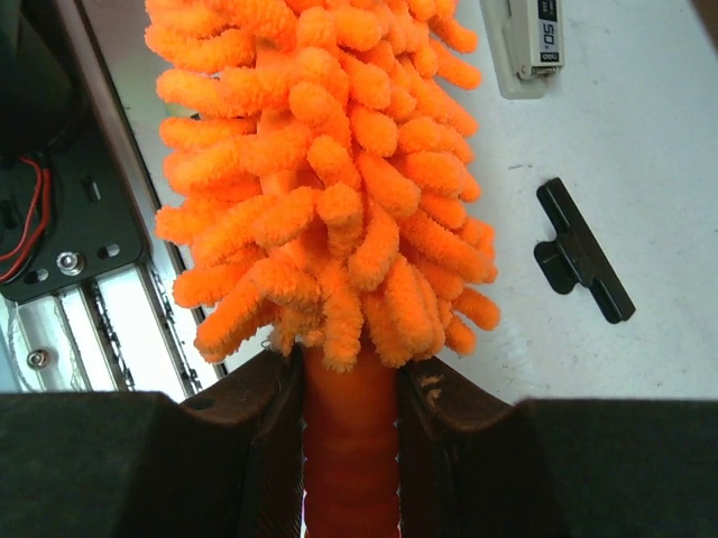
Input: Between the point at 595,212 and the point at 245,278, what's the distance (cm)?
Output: Roughly 27.5 centimetres.
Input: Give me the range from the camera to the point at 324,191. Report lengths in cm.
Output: Roughly 8.6 centimetres.
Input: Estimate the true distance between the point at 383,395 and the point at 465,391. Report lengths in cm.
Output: Roughly 2.4 centimetres.
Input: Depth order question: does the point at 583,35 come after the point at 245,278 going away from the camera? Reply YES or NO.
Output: YES.
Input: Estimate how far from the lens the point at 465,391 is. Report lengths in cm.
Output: Roughly 8.7 centimetres.
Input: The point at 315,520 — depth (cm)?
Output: Roughly 10.1 centimetres.
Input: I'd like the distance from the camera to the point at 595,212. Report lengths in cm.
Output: Roughly 29.6 centimetres.
